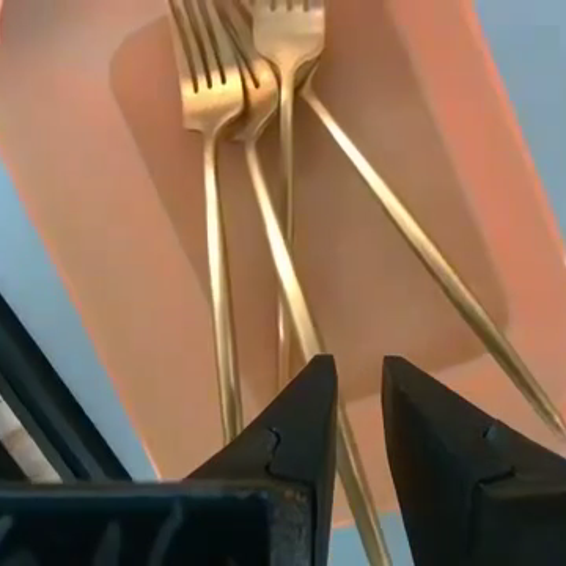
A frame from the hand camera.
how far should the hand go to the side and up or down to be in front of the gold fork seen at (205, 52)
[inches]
left: 1.8 / up: 2.8
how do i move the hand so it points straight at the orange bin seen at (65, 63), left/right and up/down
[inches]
left: 4.1 / up: 2.8
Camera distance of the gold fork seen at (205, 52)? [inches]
6.5
